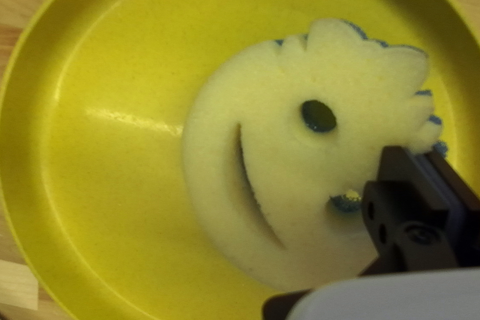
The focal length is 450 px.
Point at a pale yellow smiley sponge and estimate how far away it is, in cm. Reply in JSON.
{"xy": [280, 148], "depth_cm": 16.8}
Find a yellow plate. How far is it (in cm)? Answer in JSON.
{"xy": [104, 192], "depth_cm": 24.8}
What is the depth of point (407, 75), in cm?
14.5
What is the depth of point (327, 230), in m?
0.172
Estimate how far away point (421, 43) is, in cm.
19.9
